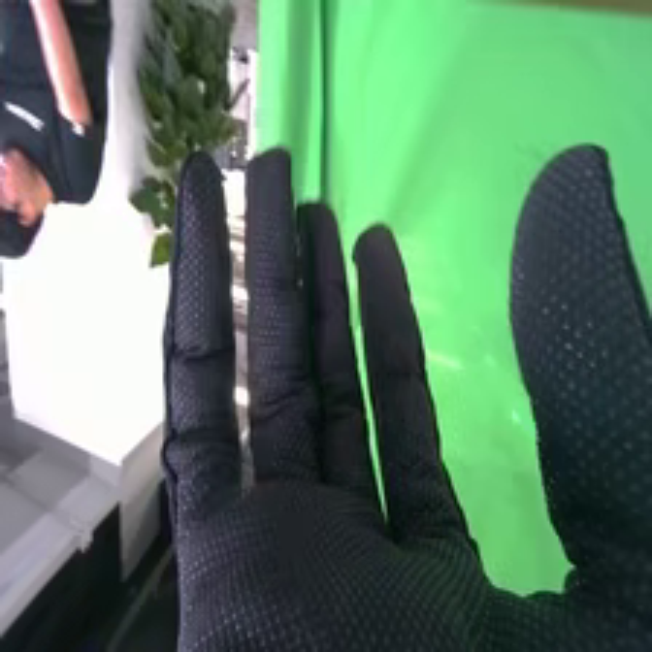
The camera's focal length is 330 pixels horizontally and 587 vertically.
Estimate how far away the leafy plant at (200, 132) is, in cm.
255.7
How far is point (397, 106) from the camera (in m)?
1.140
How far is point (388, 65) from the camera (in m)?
1.138
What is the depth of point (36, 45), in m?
1.397
